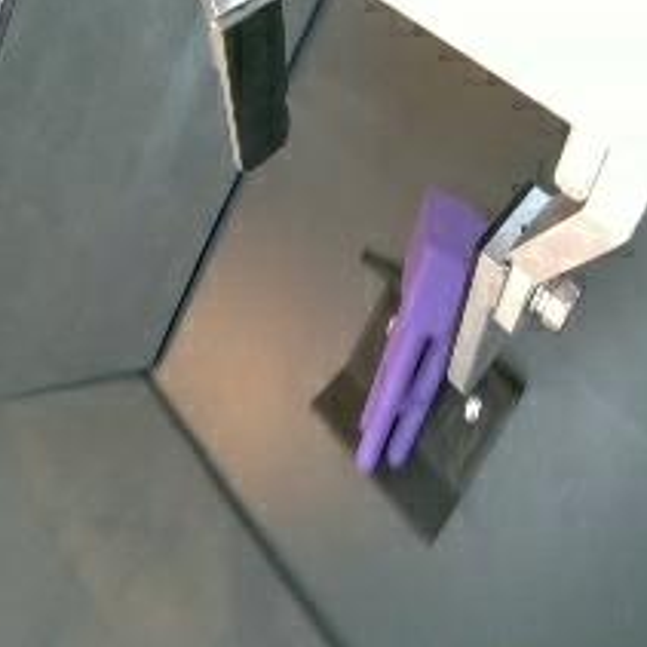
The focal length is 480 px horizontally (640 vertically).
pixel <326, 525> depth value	411 mm
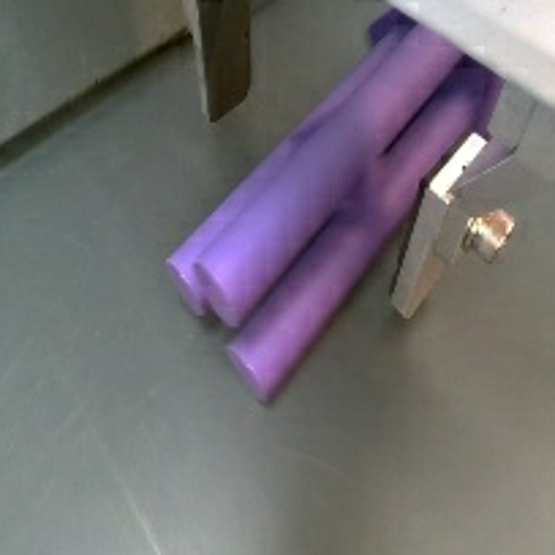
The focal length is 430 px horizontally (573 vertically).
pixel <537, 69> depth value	62 mm
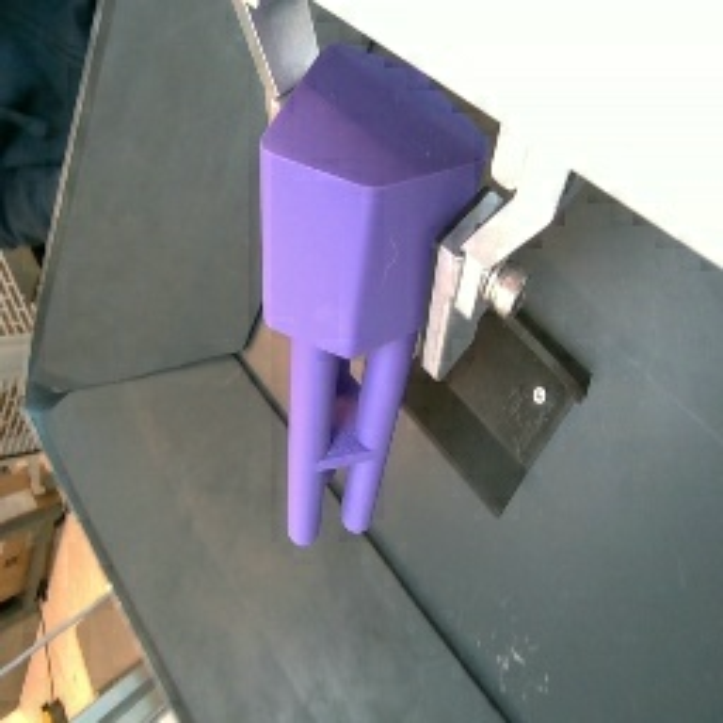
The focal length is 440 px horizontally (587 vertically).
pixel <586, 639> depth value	358 mm
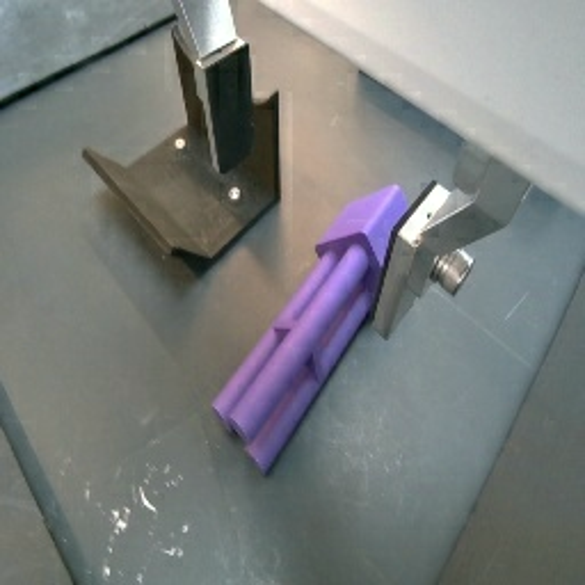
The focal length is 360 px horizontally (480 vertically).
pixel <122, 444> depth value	212 mm
